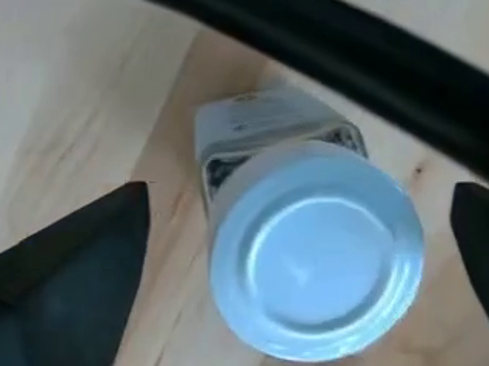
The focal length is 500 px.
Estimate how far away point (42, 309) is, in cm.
6.4
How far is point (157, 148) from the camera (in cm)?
20.5
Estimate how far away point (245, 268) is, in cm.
9.6
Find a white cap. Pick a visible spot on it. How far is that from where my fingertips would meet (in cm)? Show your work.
Where the fingertips would meet: at (302, 203), depth ≈ 10.9 cm
White cap: at (317, 248), depth ≈ 9.8 cm
Ahead = object depth - fingertip depth = 9.8 - 10.9 = -1.1 cm
Right of the fingertips ≈ 0.2 cm
Down from the fingertips ≈ 0.7 cm
Distance = √(ahead² + right² + down²) = √((-1.1)² + 0.2² + 0.7²) = 1.3 cm
